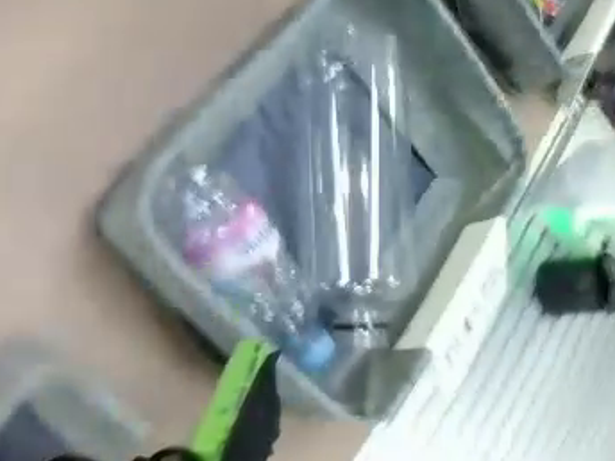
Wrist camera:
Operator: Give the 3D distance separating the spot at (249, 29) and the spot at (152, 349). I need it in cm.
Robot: Around 26.2 cm.
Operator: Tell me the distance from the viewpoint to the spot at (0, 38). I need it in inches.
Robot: The camera is 15.4 in from the spot at (0, 38).
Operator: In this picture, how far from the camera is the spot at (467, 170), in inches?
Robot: It's roughly 22.3 in from the lens.
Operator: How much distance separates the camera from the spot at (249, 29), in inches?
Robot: I'd say 20.0 in.
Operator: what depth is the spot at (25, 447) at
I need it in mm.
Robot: The spot at (25, 447) sits about 357 mm away.
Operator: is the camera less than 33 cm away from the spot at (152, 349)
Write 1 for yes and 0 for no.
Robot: 0
